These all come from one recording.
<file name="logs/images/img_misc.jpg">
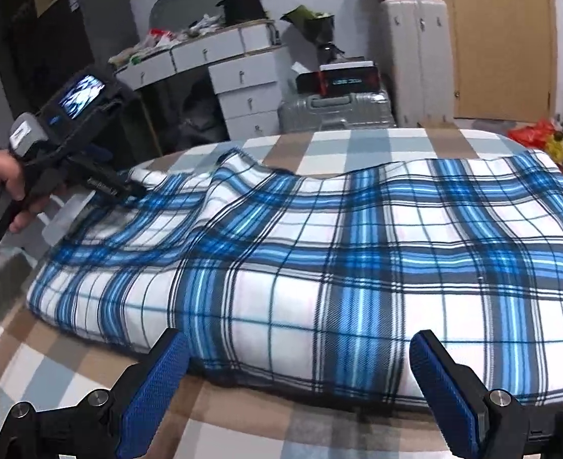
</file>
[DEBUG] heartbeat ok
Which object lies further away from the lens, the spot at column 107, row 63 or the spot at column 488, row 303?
the spot at column 107, row 63
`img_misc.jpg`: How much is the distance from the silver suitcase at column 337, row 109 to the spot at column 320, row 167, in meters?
0.854 metres
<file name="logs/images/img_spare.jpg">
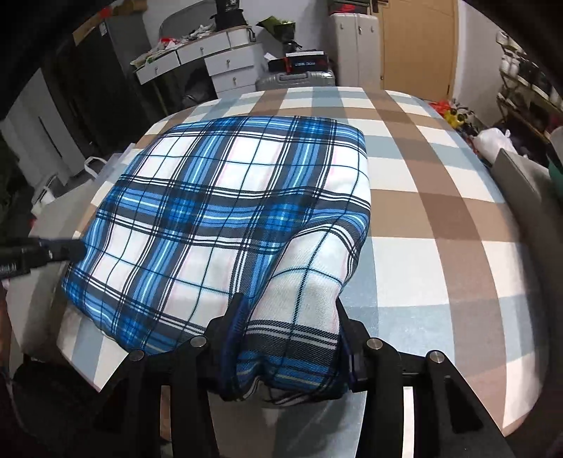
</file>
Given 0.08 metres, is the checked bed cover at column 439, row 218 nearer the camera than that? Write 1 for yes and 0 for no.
0
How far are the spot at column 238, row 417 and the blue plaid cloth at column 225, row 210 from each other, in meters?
0.131 metres
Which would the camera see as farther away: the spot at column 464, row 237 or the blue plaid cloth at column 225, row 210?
the spot at column 464, row 237
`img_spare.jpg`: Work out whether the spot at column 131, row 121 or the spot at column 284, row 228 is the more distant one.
the spot at column 131, row 121
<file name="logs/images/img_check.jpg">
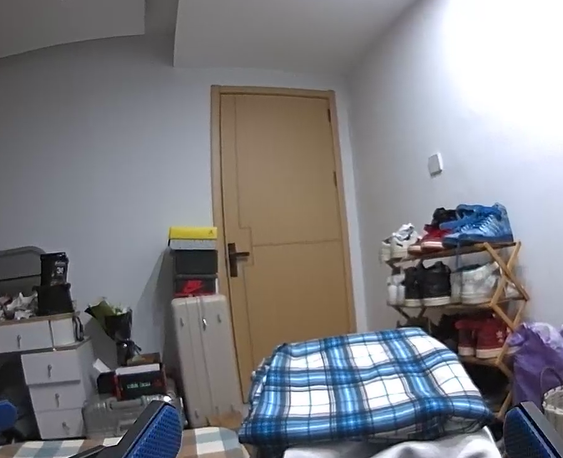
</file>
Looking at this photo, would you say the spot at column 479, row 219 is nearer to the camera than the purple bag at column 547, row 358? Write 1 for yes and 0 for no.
0
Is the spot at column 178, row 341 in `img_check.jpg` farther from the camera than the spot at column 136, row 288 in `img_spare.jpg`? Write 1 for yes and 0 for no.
1
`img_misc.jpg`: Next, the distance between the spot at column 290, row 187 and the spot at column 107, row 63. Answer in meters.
1.962 metres
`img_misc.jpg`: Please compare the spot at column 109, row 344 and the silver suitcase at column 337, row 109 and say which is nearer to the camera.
the spot at column 109, row 344
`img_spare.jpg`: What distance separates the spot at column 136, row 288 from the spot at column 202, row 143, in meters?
0.109 metres
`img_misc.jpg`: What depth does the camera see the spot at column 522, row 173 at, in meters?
0.210 metres
